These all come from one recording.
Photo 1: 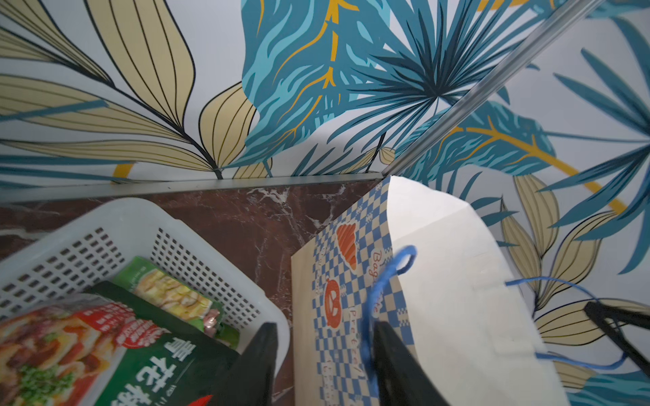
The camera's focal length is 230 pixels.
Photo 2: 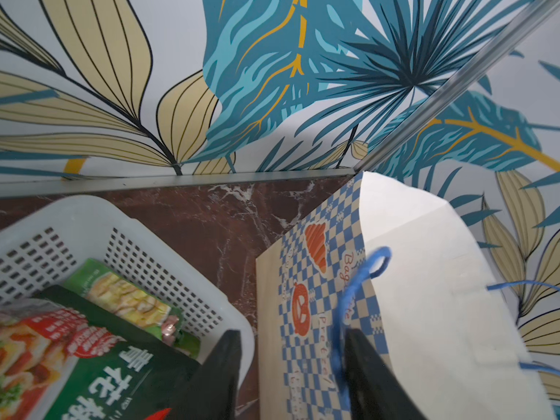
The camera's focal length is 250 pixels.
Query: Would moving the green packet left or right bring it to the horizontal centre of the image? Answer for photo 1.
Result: right
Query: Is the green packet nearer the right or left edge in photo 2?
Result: left
